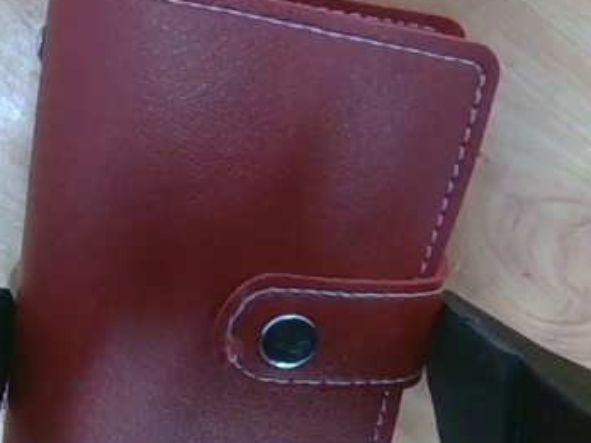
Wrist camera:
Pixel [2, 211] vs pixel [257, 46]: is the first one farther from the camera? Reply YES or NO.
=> YES
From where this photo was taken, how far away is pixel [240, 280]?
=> approximately 12.0 cm
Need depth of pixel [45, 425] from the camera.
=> approximately 12.7 cm
